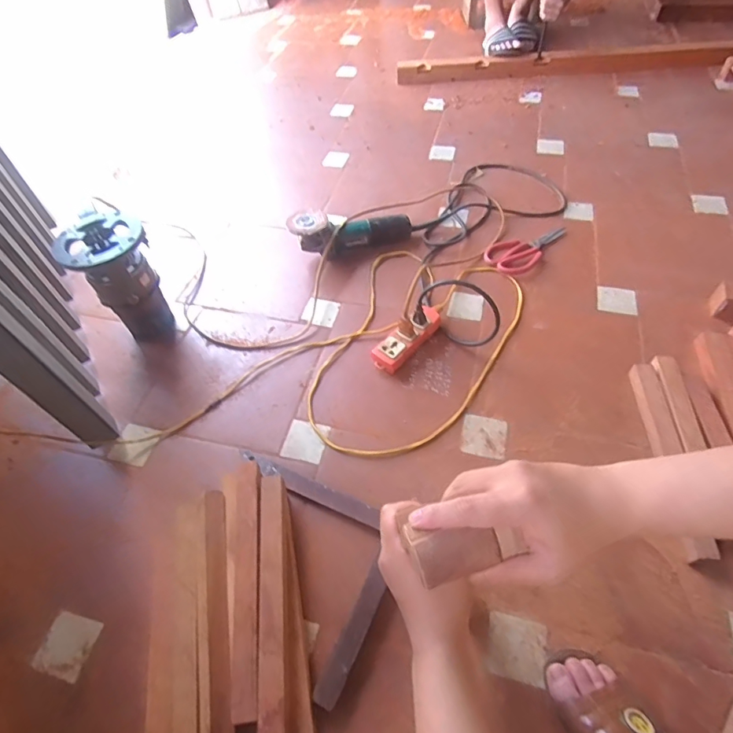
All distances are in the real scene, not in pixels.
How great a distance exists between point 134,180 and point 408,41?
137.0 cm

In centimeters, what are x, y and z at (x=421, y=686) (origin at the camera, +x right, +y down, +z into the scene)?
(4.3, 24.7, 35.2)

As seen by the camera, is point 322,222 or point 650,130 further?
point 650,130

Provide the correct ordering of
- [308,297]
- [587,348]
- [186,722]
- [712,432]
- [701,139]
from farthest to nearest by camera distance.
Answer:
[701,139]
[308,297]
[587,348]
[712,432]
[186,722]

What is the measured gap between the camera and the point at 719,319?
920mm

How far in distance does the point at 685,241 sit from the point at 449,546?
1111mm

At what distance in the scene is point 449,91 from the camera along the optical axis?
5.399 feet

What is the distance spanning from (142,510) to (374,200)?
0.962 meters

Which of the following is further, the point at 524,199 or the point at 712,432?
the point at 524,199

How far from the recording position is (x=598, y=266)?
1041 millimetres

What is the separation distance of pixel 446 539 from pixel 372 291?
0.758 m

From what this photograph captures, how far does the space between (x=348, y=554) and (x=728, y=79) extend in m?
1.930

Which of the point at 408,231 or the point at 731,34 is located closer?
the point at 408,231

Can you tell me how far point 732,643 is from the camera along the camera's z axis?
0.607m

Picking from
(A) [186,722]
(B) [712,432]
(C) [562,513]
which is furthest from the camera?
(B) [712,432]

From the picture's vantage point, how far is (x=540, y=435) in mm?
800

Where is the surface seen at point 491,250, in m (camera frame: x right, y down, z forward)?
(0.299, -0.277, 1.089)

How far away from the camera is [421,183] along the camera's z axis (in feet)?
4.252

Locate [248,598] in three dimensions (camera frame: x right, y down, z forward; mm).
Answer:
(-157, 309, 610)

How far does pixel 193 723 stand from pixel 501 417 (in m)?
0.629

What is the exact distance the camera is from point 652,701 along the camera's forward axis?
573 millimetres

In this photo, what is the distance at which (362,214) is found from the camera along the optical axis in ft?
3.851

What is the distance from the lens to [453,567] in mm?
332
